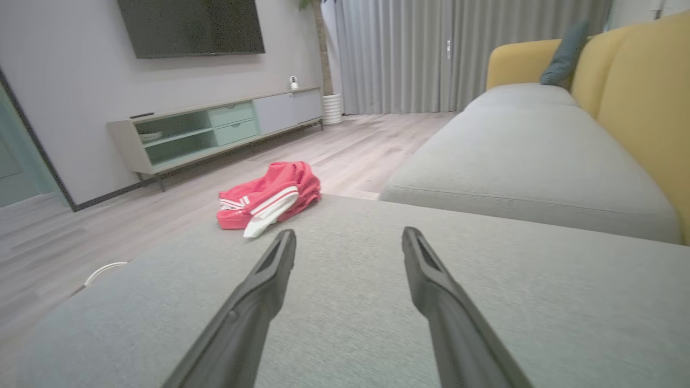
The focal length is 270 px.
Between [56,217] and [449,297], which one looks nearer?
[449,297]

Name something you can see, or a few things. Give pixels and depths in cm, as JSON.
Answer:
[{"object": "TV cabinet", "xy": [215, 126], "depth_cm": 214.1}, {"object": "garment", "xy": [266, 197], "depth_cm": 42.9}]

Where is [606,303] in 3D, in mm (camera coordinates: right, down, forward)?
(223, 75, 217)

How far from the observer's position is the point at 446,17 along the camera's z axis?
3052 mm

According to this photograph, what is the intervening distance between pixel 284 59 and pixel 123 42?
1598mm

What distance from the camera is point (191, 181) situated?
203.2 cm

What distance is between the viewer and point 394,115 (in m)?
3.75

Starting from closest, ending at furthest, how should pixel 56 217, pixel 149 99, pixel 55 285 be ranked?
pixel 55 285, pixel 56 217, pixel 149 99

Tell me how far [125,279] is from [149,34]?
7.575 ft

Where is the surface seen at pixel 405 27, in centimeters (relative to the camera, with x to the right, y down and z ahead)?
(76.1, -238.5, 330.5)

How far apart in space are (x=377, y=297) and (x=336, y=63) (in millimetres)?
4157

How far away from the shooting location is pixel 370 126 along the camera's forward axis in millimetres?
3148

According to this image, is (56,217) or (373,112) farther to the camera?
(373,112)

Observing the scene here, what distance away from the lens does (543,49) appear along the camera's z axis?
203.1 cm

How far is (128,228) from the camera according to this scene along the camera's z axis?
1422mm

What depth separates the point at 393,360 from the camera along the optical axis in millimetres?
203

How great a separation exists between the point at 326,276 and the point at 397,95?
393.3cm

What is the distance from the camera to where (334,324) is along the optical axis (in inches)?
9.46
